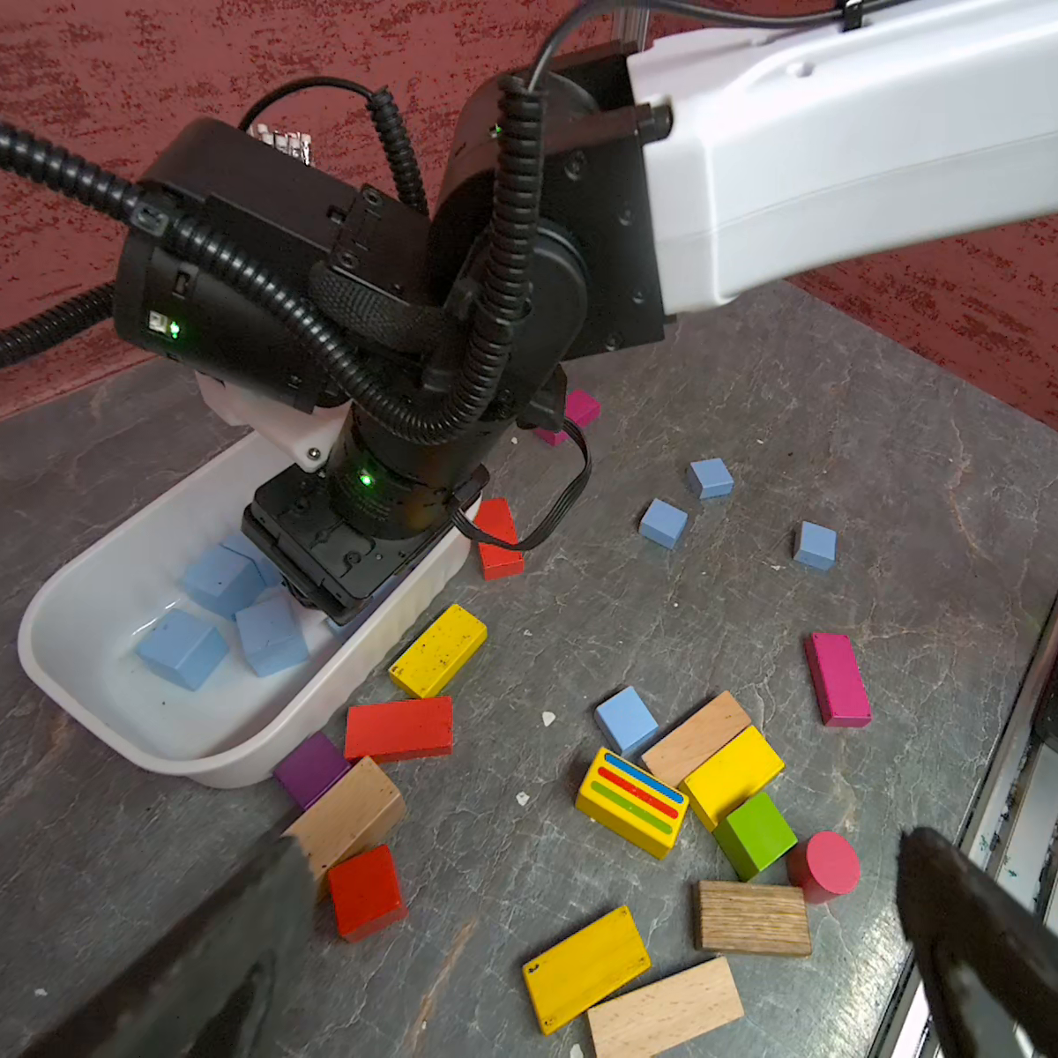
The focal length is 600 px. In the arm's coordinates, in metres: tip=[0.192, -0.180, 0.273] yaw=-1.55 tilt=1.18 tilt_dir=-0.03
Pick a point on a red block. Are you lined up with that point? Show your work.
Red block: pixel (365, 891)
Spot straight below the gripper: (543, 995)
Offset right in the image ≈ -0.090 m
Offset up in the image ≈ 0.037 m
Image right, in the arm's axes = (cos(yaw), sin(yaw)) = (cos(-1.55), sin(-1.55)) = (0.021, -1.000)
Image up, in the arm's axes = (-sin(yaw), cos(yaw)) = (1.000, 0.021)
Move = offset right × image right + offset up × image up = -0.090 × (0.021, -1.000) + 0.037 × (1.000, 0.021) = (0.035, 0.091) m
Target = tip + move = (0.192, -0.180) + (0.035, 0.091) = (0.227, -0.089) m
Length of the move = √(0.035² + 0.091²) = 0.097 m
Lined up (within 0.02 m)? 0.097 ≥ 0.02, so no
